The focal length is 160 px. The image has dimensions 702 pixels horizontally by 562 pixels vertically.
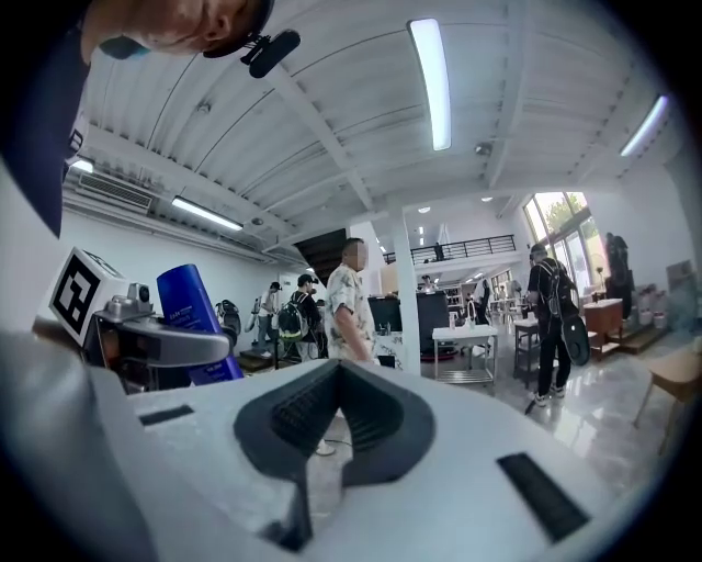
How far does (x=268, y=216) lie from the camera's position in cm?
263.7

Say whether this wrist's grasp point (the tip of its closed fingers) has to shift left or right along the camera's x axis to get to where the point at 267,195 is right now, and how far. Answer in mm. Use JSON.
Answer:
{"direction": "left", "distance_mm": 1133}

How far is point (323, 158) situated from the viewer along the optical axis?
1687mm

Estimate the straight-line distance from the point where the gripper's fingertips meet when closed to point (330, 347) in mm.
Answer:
990

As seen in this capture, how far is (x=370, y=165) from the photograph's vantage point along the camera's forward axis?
5.937ft

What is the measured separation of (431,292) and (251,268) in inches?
158.25

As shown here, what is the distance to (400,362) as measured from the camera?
5.314ft

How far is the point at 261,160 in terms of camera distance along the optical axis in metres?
1.591

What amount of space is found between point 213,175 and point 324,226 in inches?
74.25

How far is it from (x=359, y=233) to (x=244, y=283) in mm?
2937

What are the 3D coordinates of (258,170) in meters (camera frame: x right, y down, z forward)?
(-1.059, -1.389, 1.729)

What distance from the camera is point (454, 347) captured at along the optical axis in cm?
210.2

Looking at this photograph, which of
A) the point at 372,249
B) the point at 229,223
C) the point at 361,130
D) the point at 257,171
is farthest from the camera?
the point at 372,249

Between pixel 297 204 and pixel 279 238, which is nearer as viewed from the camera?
pixel 297 204

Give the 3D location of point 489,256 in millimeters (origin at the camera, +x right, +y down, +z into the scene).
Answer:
(6615, -1112, 5981)

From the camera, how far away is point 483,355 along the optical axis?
1882mm

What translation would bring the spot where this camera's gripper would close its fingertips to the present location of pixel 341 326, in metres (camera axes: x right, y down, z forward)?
(0.002, 0.201, 0.797)

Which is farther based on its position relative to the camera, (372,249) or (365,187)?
(372,249)

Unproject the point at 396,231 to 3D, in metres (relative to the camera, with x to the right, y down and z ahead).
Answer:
(0.790, -0.733, 2.311)

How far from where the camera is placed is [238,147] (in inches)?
52.72

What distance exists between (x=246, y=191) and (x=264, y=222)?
0.640 metres

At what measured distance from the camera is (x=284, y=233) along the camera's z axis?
3.071m

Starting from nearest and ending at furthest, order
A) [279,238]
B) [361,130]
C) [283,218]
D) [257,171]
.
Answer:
[361,130], [257,171], [283,218], [279,238]

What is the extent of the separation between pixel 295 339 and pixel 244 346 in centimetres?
266.9

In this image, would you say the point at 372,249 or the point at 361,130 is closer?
the point at 361,130

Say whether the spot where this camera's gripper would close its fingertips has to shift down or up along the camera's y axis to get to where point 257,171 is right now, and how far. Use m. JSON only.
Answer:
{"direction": "up", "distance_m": 1.438}

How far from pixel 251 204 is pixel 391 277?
331.7 centimetres
